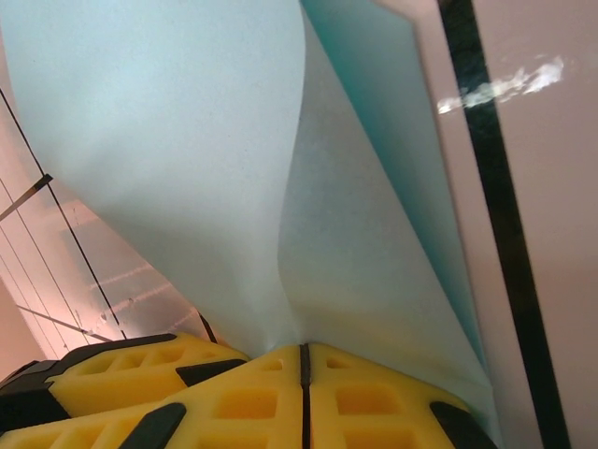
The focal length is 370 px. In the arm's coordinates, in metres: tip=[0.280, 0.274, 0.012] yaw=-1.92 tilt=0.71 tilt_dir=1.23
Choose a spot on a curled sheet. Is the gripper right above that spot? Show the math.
Curled sheet: at (198, 121)
Going straight down, the gripper lands at: (313, 358)
Gap right in the picture ~ -0.030 m
Gap up in the picture ~ 0.057 m
Picture right, in the arm's axes = (cos(yaw), sin(yaw)) = (cos(-1.92), sin(-1.92)) = (-0.342, -0.940)
Picture up, in the arm's axes = (-sin(yaw), cos(yaw)) = (0.940, -0.342)
Move = gap right * picture right + gap up * picture up = -0.030 * (-0.342, -0.940) + 0.057 * (0.940, -0.342) = (0.064, 0.009) m
New position = tip + move = (0.280, 0.274) + (0.064, 0.009) = (0.344, 0.283) m
Length of the move = sqrt(0.064**2 + 0.009**2) = 0.065 m
Lined up (within 0.02 m)? 0.065 >= 0.02, so no
